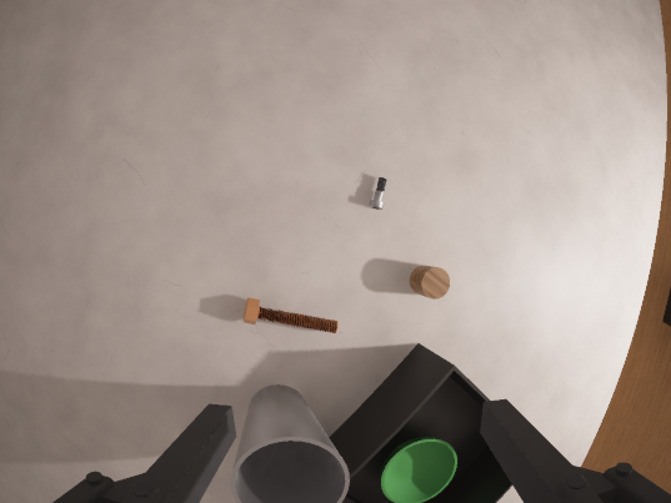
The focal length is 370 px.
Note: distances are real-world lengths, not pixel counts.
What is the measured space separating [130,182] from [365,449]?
297 millimetres

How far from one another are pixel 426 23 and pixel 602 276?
0.38 m

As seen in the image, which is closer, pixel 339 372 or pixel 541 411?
pixel 339 372

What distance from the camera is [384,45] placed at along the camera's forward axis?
32.3 centimetres

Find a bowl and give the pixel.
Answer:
[417,469]

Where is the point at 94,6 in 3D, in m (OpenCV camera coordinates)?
(-0.247, -0.244, 0.261)

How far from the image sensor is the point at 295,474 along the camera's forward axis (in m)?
0.26

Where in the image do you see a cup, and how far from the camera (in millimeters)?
[288,467], 266 millimeters

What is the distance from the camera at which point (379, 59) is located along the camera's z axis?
0.32 meters

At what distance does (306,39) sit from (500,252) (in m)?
0.29

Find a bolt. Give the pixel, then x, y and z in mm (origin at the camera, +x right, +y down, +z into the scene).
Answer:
(286,317), at (-40, 54, 301)

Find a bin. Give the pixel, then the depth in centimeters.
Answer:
[434, 419], 34.5 centimeters

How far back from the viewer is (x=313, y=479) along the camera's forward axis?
0.24m

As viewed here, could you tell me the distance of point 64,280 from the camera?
271mm

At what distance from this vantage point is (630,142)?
40.5cm

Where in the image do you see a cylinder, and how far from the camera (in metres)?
(430, 281), 0.312 metres

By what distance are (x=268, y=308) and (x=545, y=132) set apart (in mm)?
357

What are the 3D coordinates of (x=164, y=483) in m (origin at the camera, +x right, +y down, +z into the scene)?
(-0.044, 0.057, 0.073)

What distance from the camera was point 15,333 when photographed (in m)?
0.26

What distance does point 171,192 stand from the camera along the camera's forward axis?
0.29m
